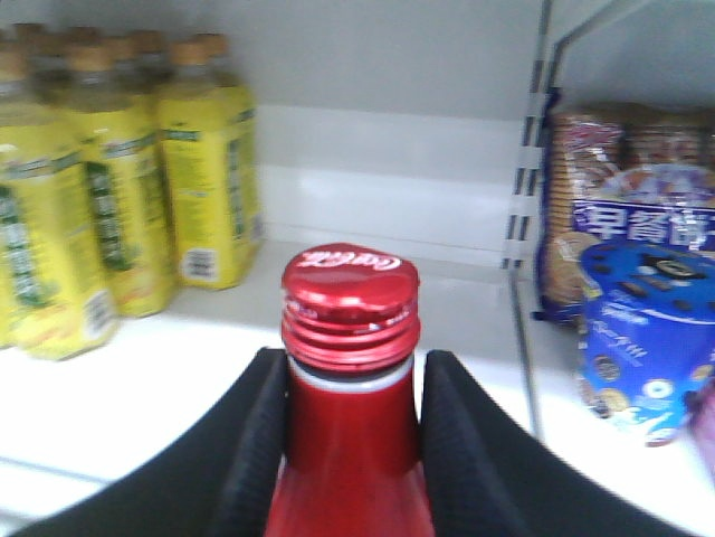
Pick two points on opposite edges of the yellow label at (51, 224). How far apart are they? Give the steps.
True span ~ 16.4 cm
Edges: (41, 125), (66, 356)
Span in the image = sqrt((66 - 41)**2 + (356 - 125)**2) = 232 px
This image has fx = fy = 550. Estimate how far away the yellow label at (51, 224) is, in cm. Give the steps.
Depth = focal length * true span / span in the image = 550 * 16.4 / 232 = 38.9 cm
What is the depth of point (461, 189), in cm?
55.6
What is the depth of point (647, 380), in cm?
32.8
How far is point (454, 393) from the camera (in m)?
0.094
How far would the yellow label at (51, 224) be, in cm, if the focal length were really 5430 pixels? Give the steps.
Depth = focal length * true span / span in the image = 5430 * 16.4 / 232 = 383.8 cm
